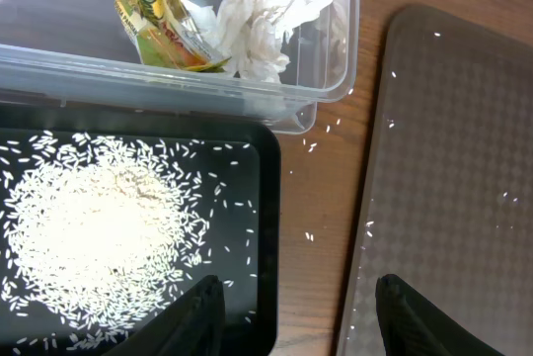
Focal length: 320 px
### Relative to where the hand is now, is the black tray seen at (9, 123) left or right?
Left, judging by the image.

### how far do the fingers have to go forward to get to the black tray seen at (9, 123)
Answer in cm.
About 15.6 cm.

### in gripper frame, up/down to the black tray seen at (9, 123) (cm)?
0.6 cm up relative to the gripper axis.

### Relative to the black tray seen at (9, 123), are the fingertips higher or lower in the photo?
In the photo, the fingertips appear lower than the black tray seen at (9, 123).

